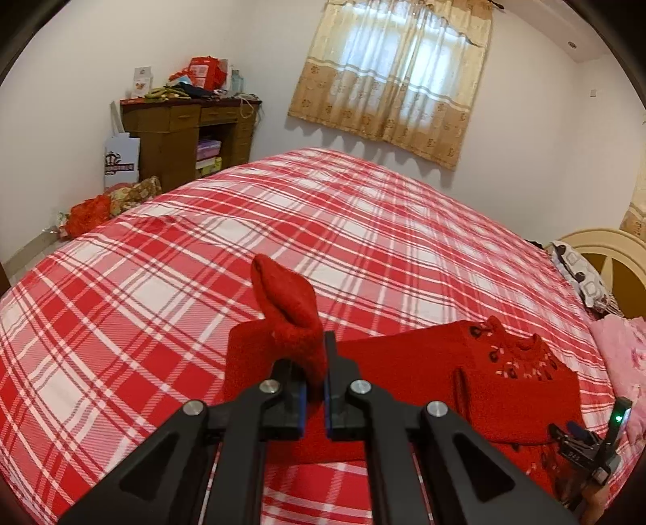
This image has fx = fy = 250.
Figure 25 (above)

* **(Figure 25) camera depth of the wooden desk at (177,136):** 3.9 ft
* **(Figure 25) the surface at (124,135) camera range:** 3.6 ft
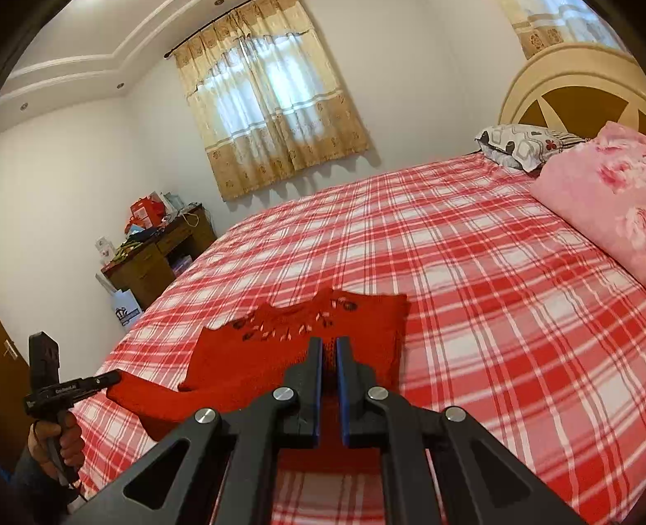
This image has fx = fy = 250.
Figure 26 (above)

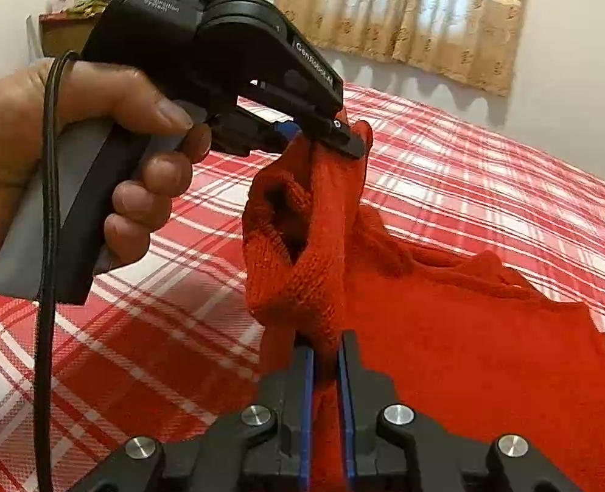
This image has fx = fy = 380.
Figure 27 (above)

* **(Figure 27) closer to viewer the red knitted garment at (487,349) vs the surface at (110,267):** The surface at (110,267)
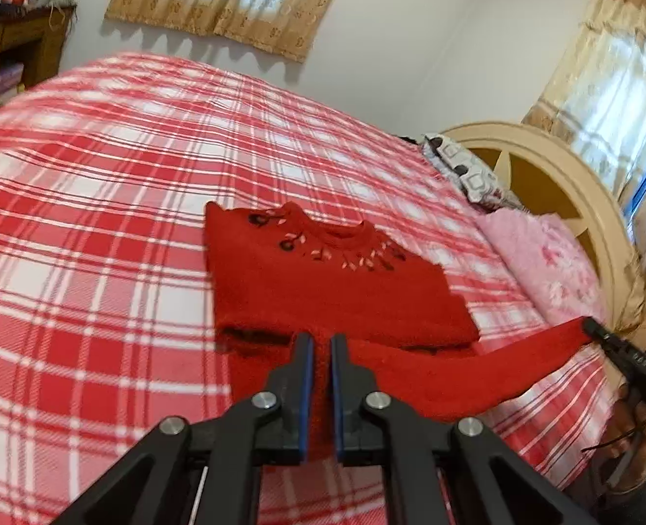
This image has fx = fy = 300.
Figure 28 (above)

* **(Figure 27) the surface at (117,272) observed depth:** 0.9 ft
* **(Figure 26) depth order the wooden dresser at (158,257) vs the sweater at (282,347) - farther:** The wooden dresser
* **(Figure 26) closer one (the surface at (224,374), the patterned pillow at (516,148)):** The surface at (224,374)
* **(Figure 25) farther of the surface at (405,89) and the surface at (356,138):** The surface at (356,138)
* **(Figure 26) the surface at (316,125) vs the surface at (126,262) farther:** The surface at (316,125)
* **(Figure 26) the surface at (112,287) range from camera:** 5.6 ft
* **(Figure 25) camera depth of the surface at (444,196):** 3.7 ft
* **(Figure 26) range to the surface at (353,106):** 6.0 ft
